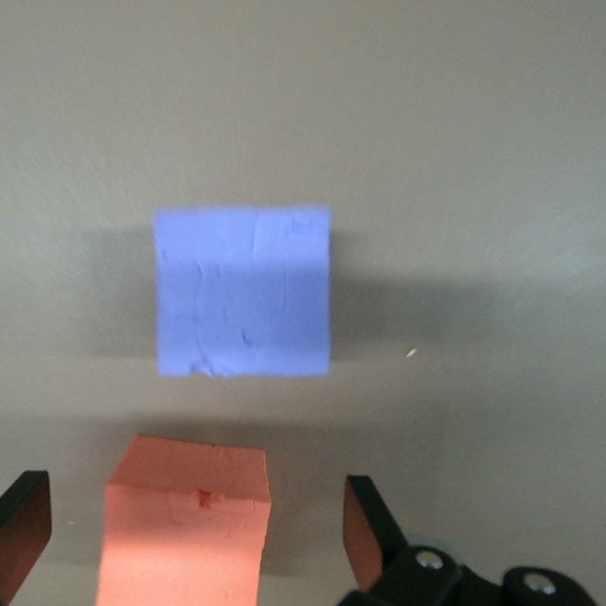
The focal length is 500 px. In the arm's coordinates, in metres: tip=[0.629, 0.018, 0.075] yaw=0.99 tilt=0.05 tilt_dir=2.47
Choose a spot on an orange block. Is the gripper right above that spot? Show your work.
Orange block: pixel (188, 533)
Where the gripper would land: (205, 452)
Error right in the picture ≈ -0.005 m
Error up in the picture ≈ -0.019 m
Picture right, in the arm's axes = (cos(yaw), sin(yaw)) = (cos(0.99), sin(0.99)) = (0.549, 0.836)
Picture up, in the arm's axes = (-sin(yaw), cos(yaw)) = (-0.836, 0.549)
Move = error right × picture right + error up × picture up = -0.005 × (0.549, 0.836) + (-0.019) × (-0.836, 0.549) = (0.013, -0.015) m
New position = tip + move = (0.629, 0.018) + (0.013, -0.015) = (0.642, 0.003) m
Distance to move = √(0.013² + (-0.015)²) = 0.01985 m
Lined up (within 0.02 m)? 0.01985 < 0.02, so yes
